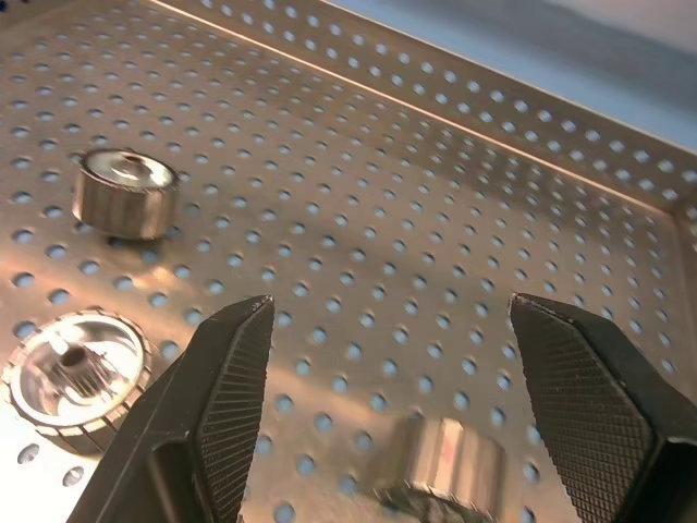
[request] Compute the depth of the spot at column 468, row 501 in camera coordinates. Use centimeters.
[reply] 11.5 cm
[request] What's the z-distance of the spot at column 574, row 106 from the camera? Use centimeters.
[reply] 28.5 cm
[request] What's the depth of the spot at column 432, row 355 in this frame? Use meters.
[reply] 0.190 m
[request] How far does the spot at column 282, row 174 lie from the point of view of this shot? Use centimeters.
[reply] 23.4 cm
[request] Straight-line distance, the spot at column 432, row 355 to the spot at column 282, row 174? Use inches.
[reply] 4.8 in
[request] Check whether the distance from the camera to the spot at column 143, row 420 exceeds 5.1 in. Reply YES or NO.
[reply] NO
